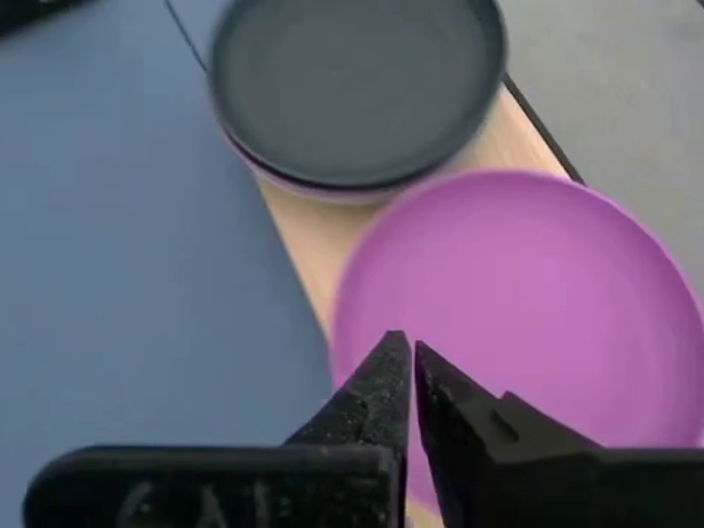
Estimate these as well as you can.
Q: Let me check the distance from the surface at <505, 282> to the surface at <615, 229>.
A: About 6.8 centimeters apart.
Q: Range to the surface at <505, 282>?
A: It's roughly 28.6 centimeters from the lens.
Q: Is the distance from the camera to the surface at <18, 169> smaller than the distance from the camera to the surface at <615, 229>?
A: no
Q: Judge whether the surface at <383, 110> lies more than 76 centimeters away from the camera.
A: no
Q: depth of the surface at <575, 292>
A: I'd say 28.1 centimeters.
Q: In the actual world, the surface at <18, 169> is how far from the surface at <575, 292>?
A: 46.5 centimeters or so.
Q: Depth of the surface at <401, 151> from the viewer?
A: The camera is 29.1 centimeters from the surface at <401, 151>.
